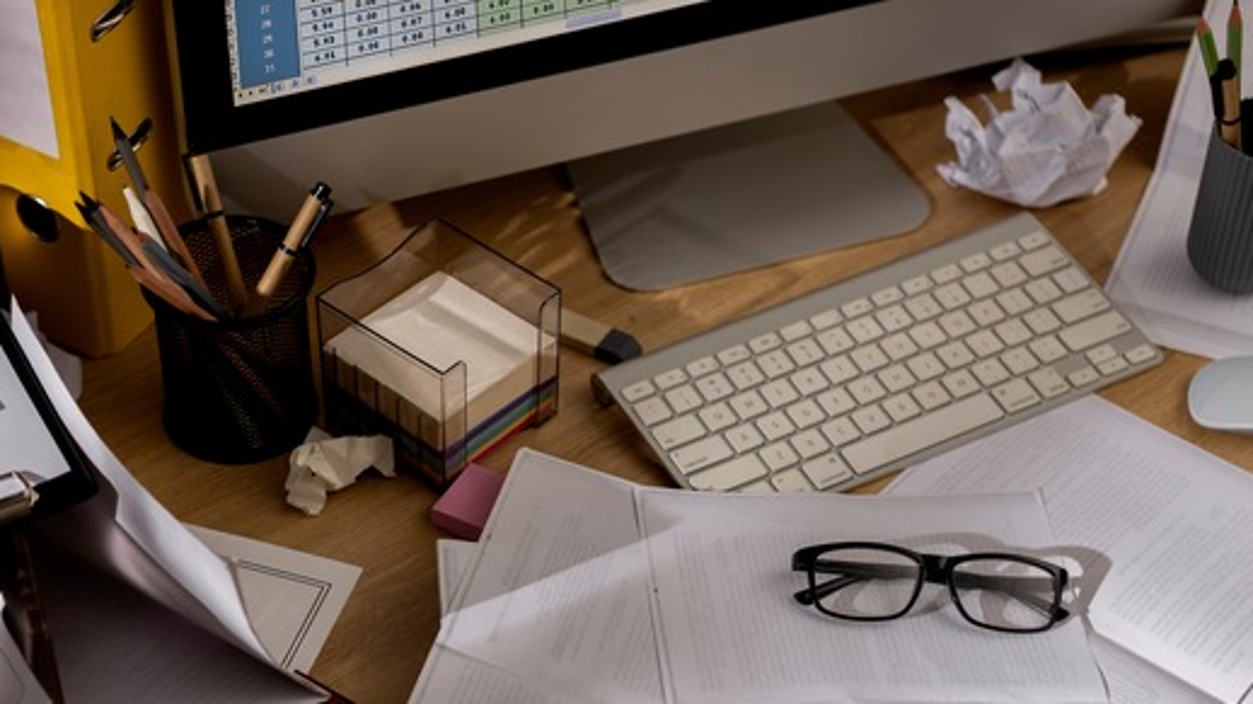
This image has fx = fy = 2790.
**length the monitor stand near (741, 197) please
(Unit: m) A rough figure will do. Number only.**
0.2

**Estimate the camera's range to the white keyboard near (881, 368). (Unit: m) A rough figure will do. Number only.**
1.4

